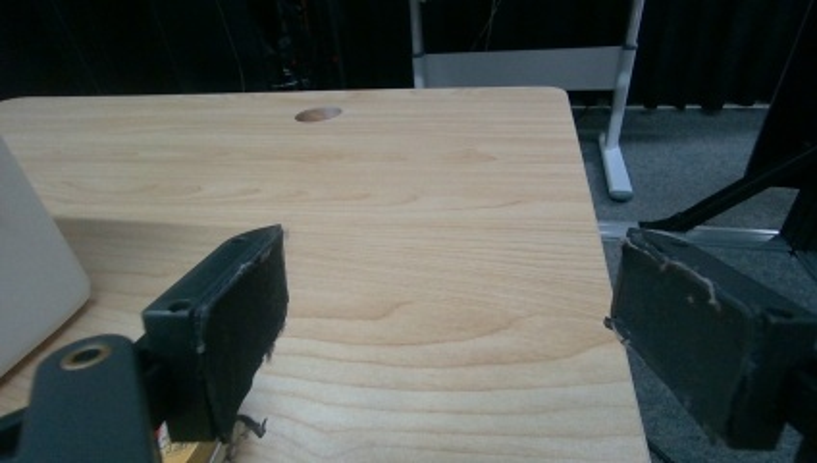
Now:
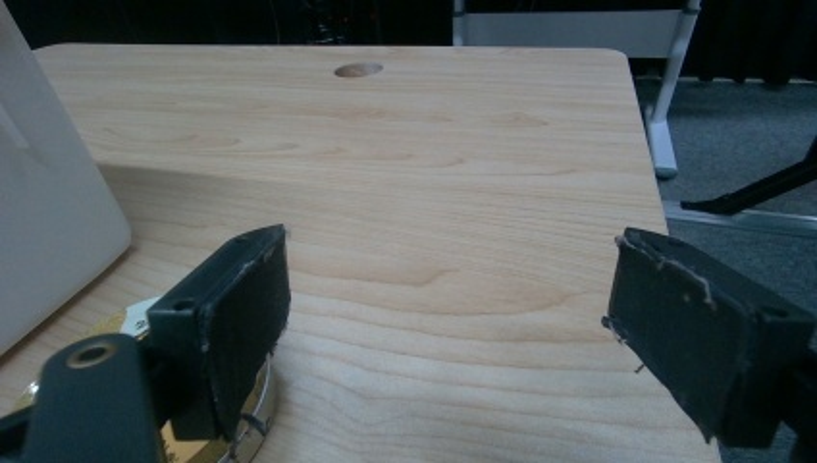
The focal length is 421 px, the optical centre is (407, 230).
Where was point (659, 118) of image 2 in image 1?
[612, 144]
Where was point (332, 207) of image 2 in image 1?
[292, 248]
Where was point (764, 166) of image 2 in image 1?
[710, 185]
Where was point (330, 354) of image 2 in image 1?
[290, 391]
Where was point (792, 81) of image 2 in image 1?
[726, 107]
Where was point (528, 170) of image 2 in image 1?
[478, 203]
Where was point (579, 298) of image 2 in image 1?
[524, 320]
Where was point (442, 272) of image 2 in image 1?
[397, 305]
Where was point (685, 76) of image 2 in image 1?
[631, 105]
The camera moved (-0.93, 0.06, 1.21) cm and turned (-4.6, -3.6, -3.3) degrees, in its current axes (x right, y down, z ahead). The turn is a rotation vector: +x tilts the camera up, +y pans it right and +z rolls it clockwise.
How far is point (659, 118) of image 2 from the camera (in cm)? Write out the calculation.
Same point in image 1: (612, 144)
Lens distortion: small
With the camera's turn undone = (612, 144) rotated by (4.6, 3.6, 3.3) degrees = (656, 118)
Shift in x = 656 - 659 = -3 px, too small to triangulate
Depth ≈ 156.0 cm
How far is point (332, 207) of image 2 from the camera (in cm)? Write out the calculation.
Same point in image 1: (292, 248)
Lens distortion: small
With the camera's turn undone = (292, 248) rotated by (4.6, 3.6, 3.3) degrees = (320, 208)
Shift in x = 320 - 332 = -12 px
Pixels from centre = 320 - 407 = -87 px
Depth = (focal length · move right - pixels from centre · move ahead) / shift = (421 · (-0.93) - (-87) · 1.21) / (-12) = (-391.53 - (-105.27)) / (-12) = -286.26 / (-12) = 23.9 cm
